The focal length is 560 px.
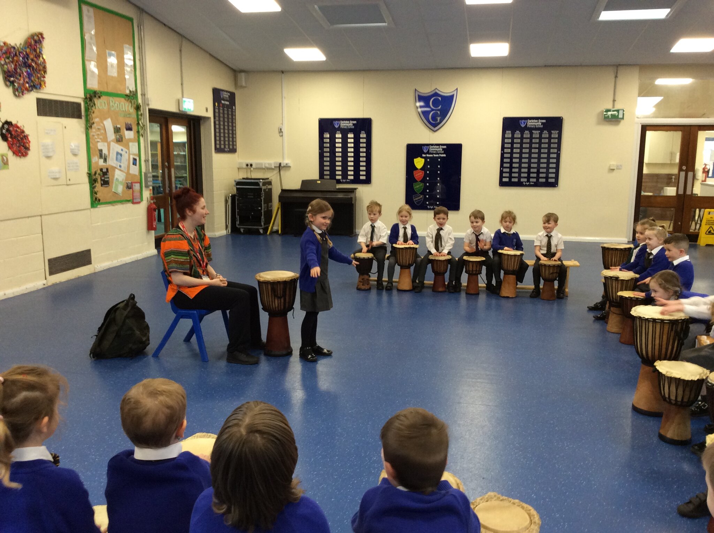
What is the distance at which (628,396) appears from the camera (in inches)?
141

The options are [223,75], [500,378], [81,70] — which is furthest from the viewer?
[223,75]

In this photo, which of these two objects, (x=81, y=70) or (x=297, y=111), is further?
(x=297, y=111)

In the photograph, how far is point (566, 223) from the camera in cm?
1068

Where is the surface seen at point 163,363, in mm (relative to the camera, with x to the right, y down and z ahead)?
(-1413, 712, 4066)

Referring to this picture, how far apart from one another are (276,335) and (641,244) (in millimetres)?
3459

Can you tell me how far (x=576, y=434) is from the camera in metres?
3.07

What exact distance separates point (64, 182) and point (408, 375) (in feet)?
16.4

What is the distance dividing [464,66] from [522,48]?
1.54 metres

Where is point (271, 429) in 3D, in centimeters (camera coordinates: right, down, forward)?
(-19, 36, 124)

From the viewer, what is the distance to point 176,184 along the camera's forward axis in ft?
32.1

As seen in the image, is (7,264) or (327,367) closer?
(327,367)

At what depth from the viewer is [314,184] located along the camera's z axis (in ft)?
36.2

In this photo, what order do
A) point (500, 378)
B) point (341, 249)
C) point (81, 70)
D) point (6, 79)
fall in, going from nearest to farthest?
1. point (500, 378)
2. point (6, 79)
3. point (81, 70)
4. point (341, 249)

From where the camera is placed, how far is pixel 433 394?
3.58m

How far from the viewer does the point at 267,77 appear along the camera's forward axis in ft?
36.8

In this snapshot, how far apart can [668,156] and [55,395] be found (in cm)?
1127

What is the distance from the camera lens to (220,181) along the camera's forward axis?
10.8m

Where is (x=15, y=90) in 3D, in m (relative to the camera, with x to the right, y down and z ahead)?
(-3.53, -1.82, 5.74)

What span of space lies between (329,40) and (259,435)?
28.6 feet

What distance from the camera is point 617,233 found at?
10.6 m

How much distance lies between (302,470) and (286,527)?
1.50 metres

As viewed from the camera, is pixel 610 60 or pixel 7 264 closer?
pixel 7 264
